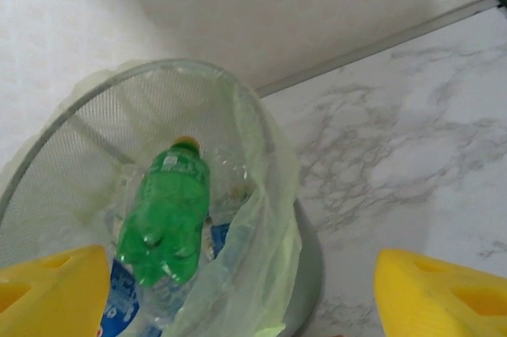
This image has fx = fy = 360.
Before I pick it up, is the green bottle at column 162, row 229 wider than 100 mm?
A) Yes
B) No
B) No
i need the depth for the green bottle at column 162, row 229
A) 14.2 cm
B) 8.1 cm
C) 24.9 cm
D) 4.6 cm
C) 24.9 cm
